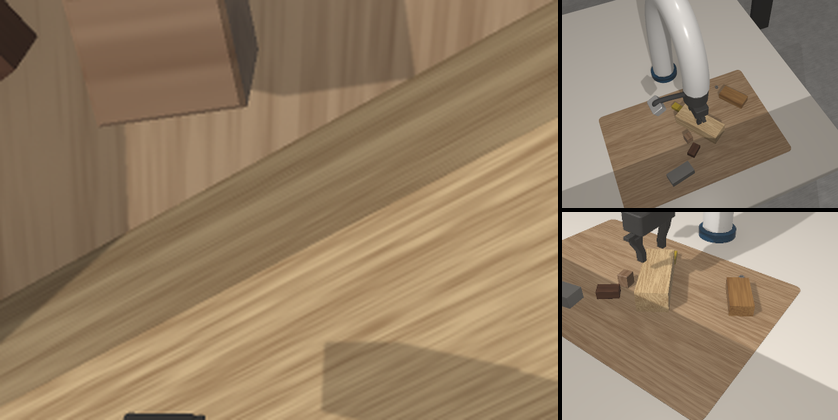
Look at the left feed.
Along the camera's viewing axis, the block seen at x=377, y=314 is 167mm out.
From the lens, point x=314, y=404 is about 175mm away.
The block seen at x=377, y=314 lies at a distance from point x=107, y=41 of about 53mm.
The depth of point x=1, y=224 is 208mm.
